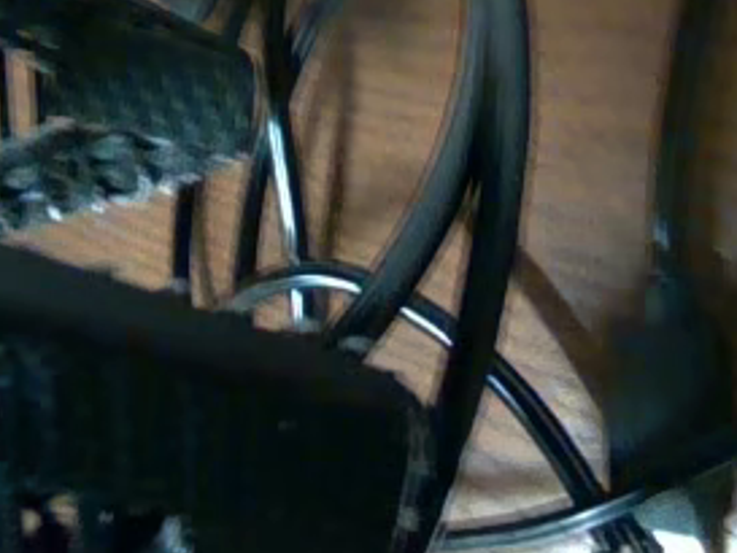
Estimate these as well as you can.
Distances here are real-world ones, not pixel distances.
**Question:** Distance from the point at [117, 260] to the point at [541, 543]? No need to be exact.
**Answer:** About 12 cm apart.

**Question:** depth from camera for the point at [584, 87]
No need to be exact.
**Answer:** Estimated at 12 cm.

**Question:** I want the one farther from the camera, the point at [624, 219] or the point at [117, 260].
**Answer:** The point at [117, 260] is the more distant one.

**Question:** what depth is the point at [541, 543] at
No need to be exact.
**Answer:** Its depth is about 13 cm.

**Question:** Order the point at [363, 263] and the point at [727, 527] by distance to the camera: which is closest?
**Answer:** Looks like the point at [727, 527].

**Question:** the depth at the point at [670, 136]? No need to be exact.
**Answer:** It's roughly 11 cm from the lens.

